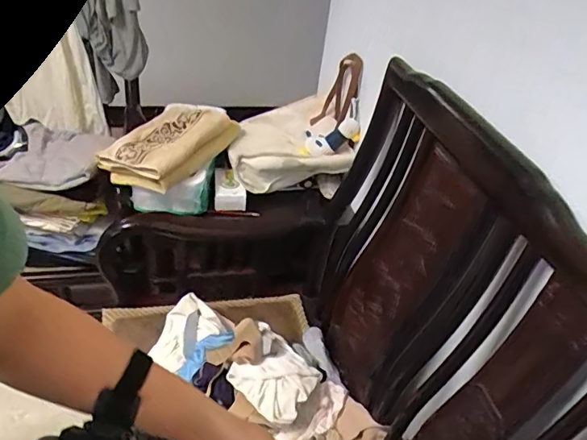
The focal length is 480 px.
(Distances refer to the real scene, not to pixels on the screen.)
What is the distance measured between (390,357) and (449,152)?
420mm

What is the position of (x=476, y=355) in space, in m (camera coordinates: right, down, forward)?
(0.279, 0.208, 0.740)

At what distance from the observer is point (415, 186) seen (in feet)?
3.016

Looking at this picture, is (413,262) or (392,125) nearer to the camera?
(413,262)

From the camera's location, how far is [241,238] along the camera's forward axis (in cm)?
126.7

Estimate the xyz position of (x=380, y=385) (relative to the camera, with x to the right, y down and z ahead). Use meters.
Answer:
(0.179, 0.339, 0.992)

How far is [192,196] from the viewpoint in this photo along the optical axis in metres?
1.187

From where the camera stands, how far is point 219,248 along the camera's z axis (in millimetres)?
1246

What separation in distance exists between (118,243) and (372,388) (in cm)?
78.3

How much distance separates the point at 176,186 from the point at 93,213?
9.51 inches

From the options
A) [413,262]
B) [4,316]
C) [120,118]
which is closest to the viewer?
[4,316]

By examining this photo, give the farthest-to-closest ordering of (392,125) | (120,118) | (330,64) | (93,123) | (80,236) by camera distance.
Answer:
(120,118)
(93,123)
(330,64)
(80,236)
(392,125)

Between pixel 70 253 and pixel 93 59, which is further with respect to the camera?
pixel 93 59

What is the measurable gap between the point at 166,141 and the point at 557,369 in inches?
39.61

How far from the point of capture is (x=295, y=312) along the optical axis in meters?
1.270

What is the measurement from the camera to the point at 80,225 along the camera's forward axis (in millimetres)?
1258

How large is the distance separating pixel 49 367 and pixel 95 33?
142.7 cm

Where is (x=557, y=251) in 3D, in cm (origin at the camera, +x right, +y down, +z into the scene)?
(32.4, 3.8, 59.4)

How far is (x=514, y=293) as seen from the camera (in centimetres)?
67.7

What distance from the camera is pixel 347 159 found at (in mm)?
1258

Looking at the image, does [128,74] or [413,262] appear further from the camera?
[128,74]

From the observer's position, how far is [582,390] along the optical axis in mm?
567

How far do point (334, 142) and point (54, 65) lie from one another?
36.75 inches
